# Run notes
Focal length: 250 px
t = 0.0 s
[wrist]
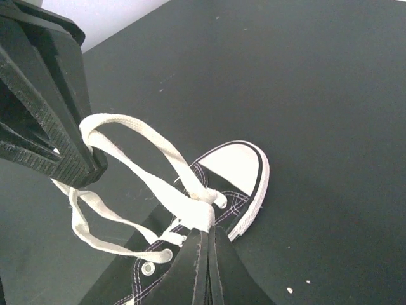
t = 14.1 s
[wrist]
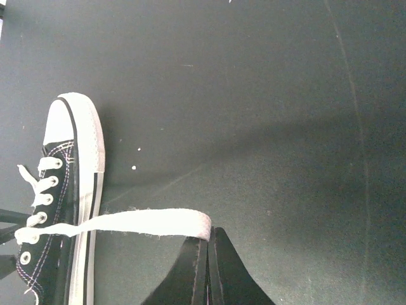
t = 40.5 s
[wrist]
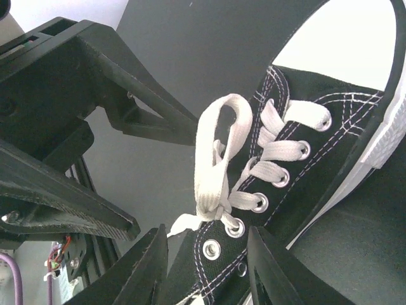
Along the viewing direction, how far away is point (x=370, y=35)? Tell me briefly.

0.112 m, roughly.

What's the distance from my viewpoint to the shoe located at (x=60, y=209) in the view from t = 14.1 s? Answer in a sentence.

The camera is 0.222 m from the shoe located at (x=60, y=209) in the view from t = 14.1 s.

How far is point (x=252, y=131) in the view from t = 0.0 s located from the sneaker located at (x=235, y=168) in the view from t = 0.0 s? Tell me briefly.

approx 0.090 m

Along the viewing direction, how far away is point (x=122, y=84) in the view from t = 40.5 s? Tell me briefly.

0.131 m or so.

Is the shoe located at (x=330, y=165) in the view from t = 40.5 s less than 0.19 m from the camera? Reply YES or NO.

YES

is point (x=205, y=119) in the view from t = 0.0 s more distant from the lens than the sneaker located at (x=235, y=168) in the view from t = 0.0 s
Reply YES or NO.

YES

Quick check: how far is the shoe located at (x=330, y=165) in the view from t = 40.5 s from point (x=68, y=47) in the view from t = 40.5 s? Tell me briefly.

Roughly 0.141 m in a straight line.

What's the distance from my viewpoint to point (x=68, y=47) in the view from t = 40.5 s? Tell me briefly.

Roughly 0.122 m from the viewpoint.

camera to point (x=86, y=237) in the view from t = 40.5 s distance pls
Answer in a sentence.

The depth is 0.358 m.

